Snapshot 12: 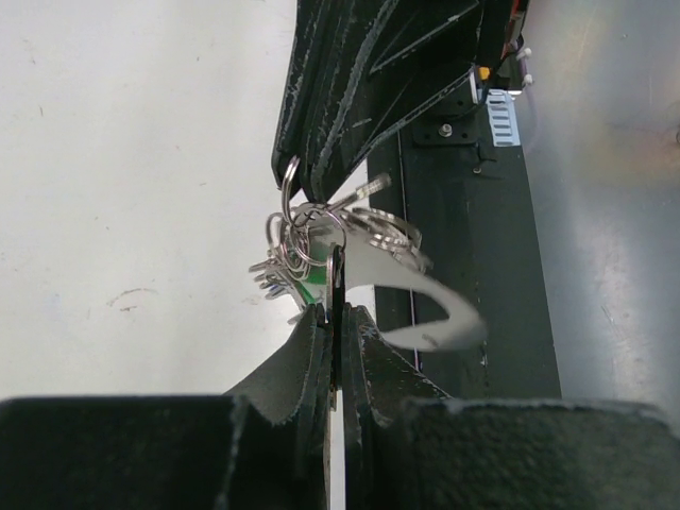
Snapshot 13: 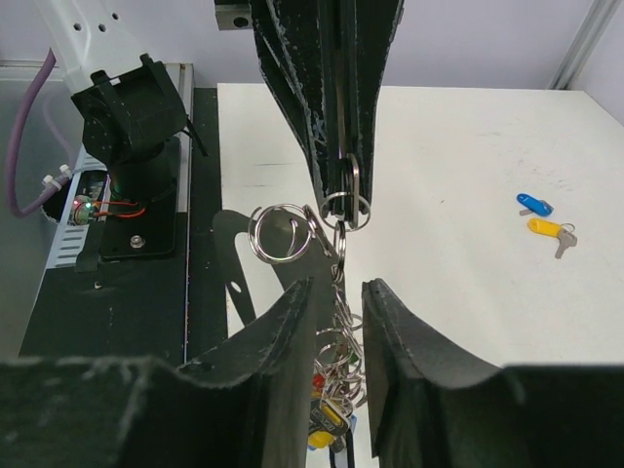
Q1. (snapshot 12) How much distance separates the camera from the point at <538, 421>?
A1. Approx. 33 mm.

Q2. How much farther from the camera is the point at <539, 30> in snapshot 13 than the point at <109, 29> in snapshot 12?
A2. 226 mm.

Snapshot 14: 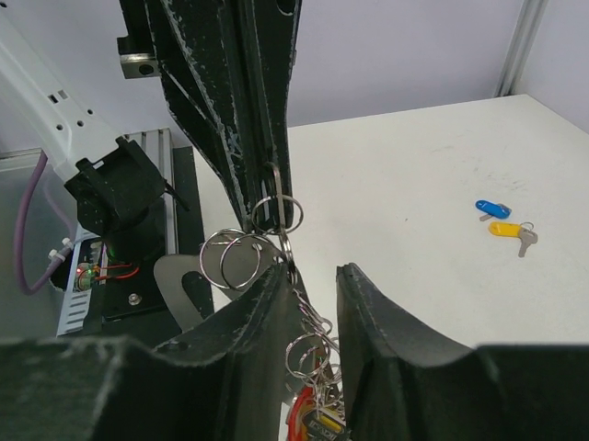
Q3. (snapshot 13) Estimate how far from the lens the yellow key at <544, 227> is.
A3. Approx. 509 mm.

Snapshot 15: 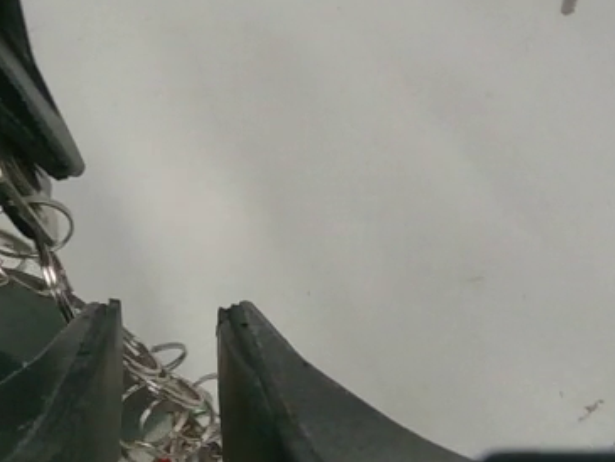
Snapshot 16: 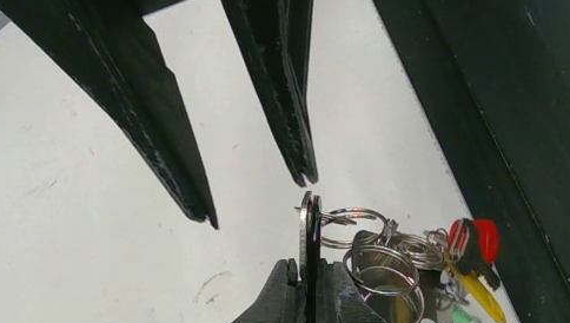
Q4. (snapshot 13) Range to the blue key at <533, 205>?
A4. Approx. 536 mm.

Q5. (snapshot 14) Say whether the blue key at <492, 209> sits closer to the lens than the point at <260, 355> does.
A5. Nope.

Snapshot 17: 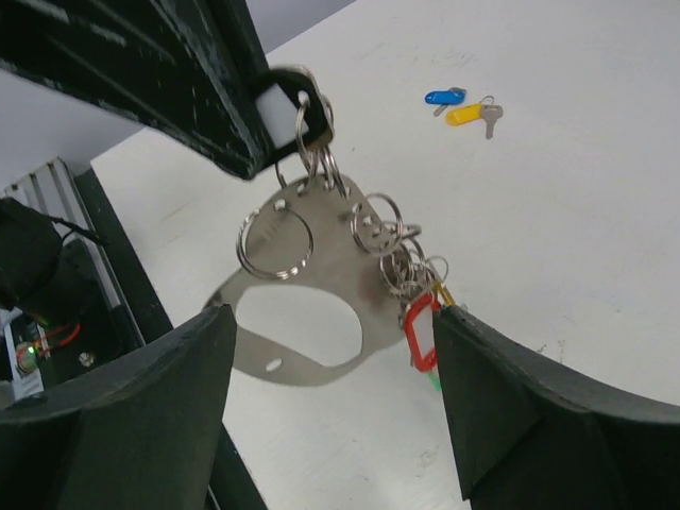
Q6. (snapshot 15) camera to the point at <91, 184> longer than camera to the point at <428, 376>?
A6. Yep.

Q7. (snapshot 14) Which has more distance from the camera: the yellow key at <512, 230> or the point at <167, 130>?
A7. The point at <167, 130>.

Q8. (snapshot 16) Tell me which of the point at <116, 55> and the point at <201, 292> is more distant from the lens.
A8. The point at <201, 292>.

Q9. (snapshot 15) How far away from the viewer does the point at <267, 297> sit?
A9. Approx. 387 mm.

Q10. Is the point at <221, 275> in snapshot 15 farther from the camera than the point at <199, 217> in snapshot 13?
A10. Nope.

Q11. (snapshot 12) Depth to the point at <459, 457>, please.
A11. Approx. 31 mm.

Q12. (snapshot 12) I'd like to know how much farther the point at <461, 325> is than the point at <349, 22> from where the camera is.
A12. Approx. 315 mm.

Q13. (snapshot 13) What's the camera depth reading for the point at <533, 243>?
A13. Approx. 494 mm.

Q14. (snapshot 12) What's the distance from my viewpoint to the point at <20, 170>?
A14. Approx. 467 mm.

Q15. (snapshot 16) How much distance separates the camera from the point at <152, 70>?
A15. Approx. 165 mm.

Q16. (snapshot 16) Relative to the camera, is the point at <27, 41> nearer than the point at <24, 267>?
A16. Nope.

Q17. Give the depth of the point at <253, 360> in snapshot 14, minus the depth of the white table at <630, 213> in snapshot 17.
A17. -337 mm.

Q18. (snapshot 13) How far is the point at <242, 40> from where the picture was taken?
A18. Approx. 696 mm.

